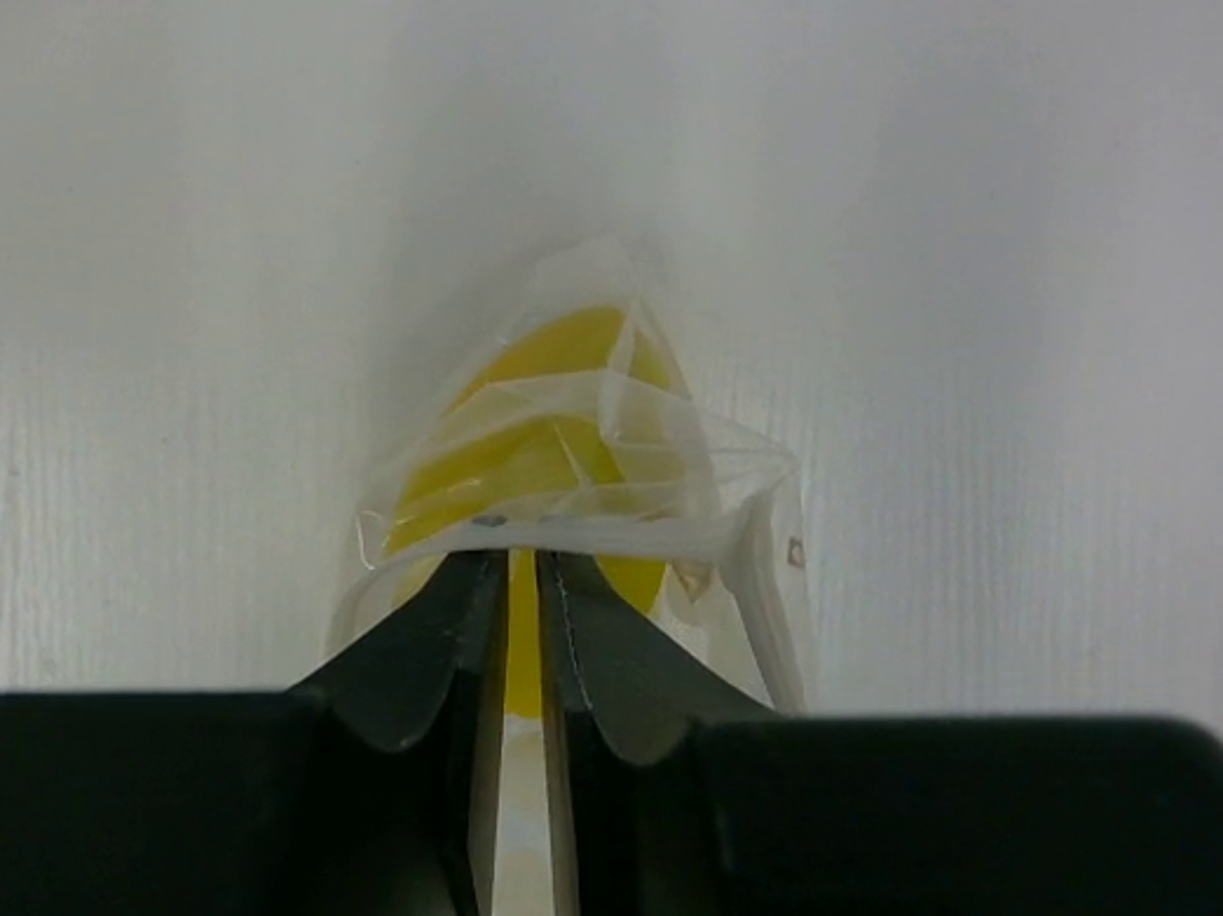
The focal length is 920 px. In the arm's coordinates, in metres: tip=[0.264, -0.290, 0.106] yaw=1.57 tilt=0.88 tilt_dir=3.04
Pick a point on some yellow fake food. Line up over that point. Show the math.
Yellow fake food: pixel (547, 450)
Where the gripper would land: (482, 498)
Offset right in the picture ≈ 0.013 m
Offset up in the picture ≈ 0.013 m
Picture right, in the arm's axes = (cos(yaw), sin(yaw)) = (cos(1.57), sin(1.57)) = (0.001, 1.000)
Picture up, in the arm's axes = (-sin(yaw), cos(yaw)) = (-1.000, 0.001)
Move = offset right × picture right + offset up × picture up = 0.013 × (0.001, 1.000) + 0.013 × (-1.000, 0.001) = (-0.013, 0.013) m
New position = tip + move = (0.264, -0.290) + (-0.013, 0.013) = (0.251, -0.277) m
Length of the move = √((-0.013)² + 0.013²) = 0.018 m
Lined up already (within 0.02 m)? 0.018 < 0.02, so yes
